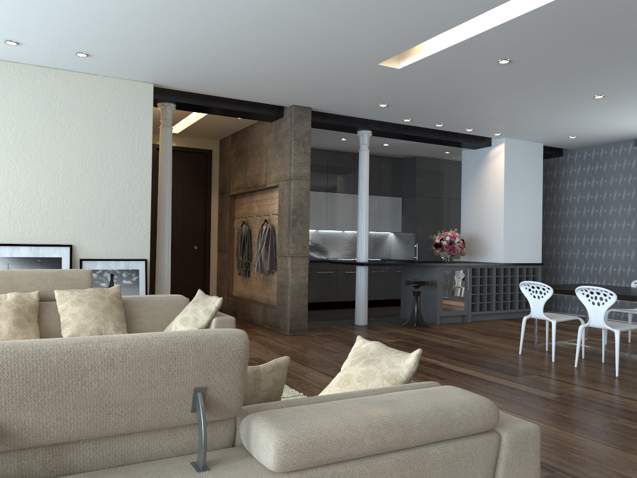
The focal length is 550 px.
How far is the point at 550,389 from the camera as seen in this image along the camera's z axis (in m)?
4.64

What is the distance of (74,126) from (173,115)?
2136mm

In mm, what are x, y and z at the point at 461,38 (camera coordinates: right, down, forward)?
(1260, -1758, 4848)

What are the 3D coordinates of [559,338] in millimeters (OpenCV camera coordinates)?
(3204, 1319, 7332)

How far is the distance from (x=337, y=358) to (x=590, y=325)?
8.32 feet

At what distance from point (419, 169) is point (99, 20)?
7575 millimetres

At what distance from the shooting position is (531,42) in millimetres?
4841

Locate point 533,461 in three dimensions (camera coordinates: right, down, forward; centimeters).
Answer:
(72, 75, 185)

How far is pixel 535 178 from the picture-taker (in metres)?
9.40

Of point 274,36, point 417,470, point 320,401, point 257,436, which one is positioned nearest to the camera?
point 257,436

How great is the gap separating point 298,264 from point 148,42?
10.8ft

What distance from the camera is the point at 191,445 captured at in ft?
5.14

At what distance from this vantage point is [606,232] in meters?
9.40

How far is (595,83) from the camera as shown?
6025 mm

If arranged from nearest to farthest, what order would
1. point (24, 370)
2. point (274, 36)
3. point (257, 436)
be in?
point (24, 370) → point (257, 436) → point (274, 36)

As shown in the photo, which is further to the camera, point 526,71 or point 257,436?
point 526,71

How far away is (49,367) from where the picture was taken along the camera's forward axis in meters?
1.29

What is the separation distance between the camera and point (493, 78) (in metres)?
5.91

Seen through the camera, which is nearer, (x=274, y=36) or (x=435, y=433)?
(x=435, y=433)

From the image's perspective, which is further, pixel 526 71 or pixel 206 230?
pixel 206 230

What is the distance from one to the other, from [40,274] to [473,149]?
24.4 ft

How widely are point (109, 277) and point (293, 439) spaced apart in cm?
510

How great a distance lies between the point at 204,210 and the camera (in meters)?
9.69
